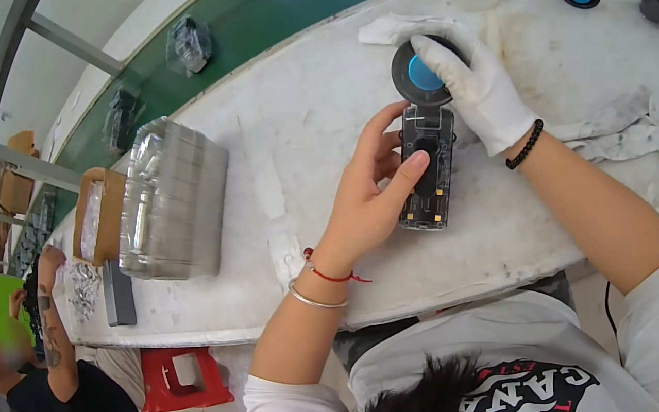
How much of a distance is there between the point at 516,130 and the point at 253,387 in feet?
1.194

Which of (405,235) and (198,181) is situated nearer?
(405,235)

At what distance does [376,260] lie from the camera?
0.325 meters

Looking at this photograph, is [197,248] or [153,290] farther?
[153,290]

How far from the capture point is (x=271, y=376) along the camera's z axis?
0.994 ft

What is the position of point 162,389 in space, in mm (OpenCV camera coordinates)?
(-720, 746, 1022)

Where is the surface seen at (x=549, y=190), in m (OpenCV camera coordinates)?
(0.185, -0.013, 0.223)

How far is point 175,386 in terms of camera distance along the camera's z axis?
1.377 meters

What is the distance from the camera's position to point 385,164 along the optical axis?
0.289m

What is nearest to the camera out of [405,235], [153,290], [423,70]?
[423,70]

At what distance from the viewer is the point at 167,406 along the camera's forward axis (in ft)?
3.330

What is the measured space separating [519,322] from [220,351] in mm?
1034

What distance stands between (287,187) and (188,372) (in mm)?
1725

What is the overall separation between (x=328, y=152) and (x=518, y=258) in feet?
0.796

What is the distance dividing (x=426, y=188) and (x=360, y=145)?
0.228 feet

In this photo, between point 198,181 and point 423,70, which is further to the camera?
point 198,181

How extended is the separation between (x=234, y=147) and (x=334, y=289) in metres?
0.272

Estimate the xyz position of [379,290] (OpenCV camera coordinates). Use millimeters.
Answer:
(50, 87, 316)

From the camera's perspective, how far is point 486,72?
20.2 centimetres

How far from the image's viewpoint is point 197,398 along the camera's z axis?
47.53 inches

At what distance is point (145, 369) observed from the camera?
39.43 inches

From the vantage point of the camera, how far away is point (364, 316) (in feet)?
1.057

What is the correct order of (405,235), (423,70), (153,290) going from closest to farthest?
1. (423,70)
2. (405,235)
3. (153,290)
